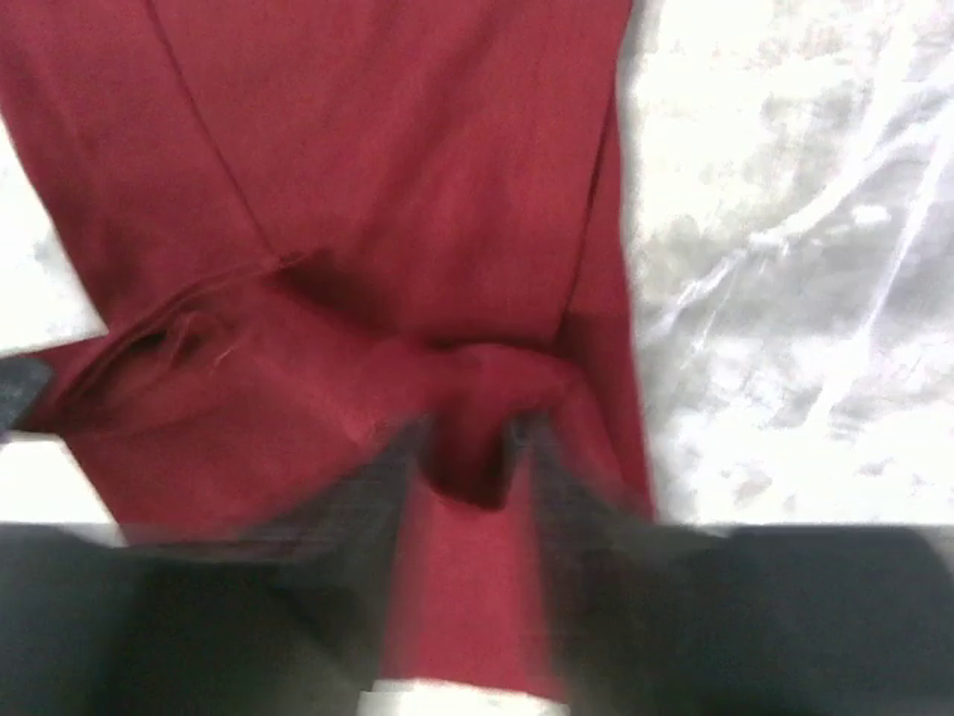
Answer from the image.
How far do I need to slide sideways to line up with the maroon cloth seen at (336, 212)? Use millimetres. A rough figure will do. left by 52 millimeters
What's the distance from my viewpoint to the maroon cloth? Use millimetres. A rough figure will do. about 215 millimeters
